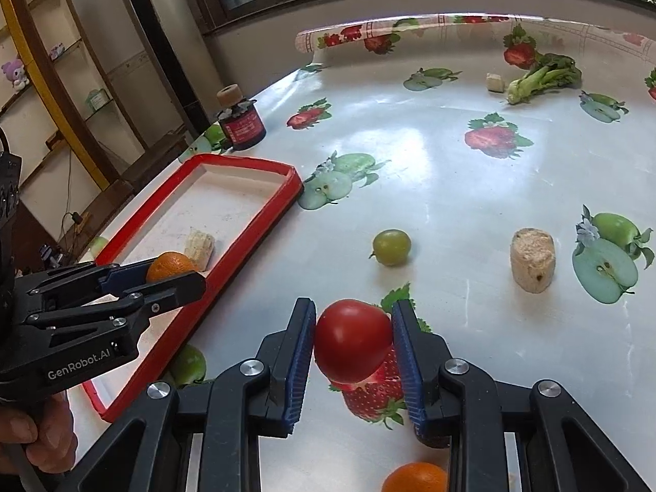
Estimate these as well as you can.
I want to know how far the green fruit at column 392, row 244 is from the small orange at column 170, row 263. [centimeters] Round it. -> Approx. 15 cm
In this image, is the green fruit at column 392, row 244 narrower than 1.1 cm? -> No
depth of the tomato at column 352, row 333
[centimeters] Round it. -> Approx. 11 cm
